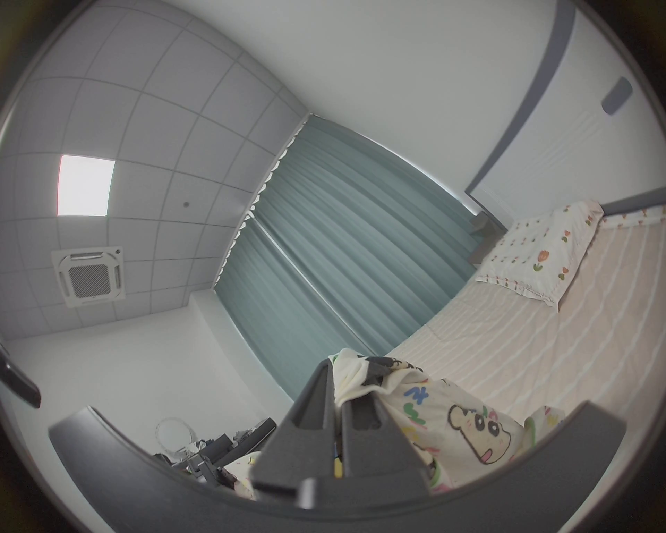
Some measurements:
At what distance from the camera does the spot at (x=173, y=197) appear?
(1) 5.73 meters
(2) 1.47 meters
(3) 2.90 meters
2
which is nearer, the spot at (x=421, y=129) or the spot at (x=383, y=351)
(1) the spot at (x=421, y=129)
(2) the spot at (x=383, y=351)
1
What distance separates the spot at (x=441, y=195) from the camera?
(1) 1.42 meters
(2) 0.66 meters
(3) 6.45 meters
(4) 3.02 meters
1
